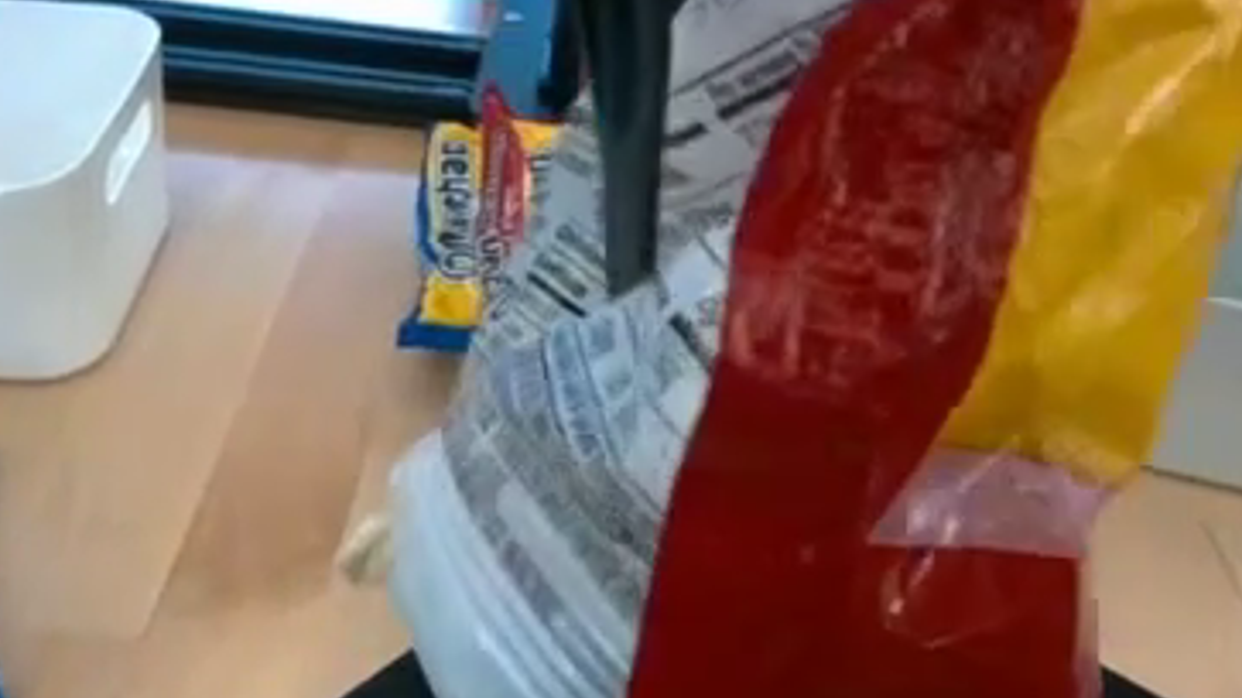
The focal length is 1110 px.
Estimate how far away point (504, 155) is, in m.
0.386
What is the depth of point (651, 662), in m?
0.067
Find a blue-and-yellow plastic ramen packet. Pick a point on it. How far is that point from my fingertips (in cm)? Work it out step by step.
Where the fingertips would meet: at (718, 626), depth ≈ 11.0 cm
Blue-and-yellow plastic ramen packet: at (463, 237), depth ≈ 42.3 cm
Ahead = object depth − fingertip depth = 42.3 − 11.0 = 31.3 cm
Right of the fingertips ≈ -6.8 cm
Down from the fingertips ≈ -9.3 cm
Distance = √(ahead² + right² + down²) = √(31.3² + (-6.8)² + (-9.3)²) = 33.4 cm
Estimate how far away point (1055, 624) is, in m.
0.063
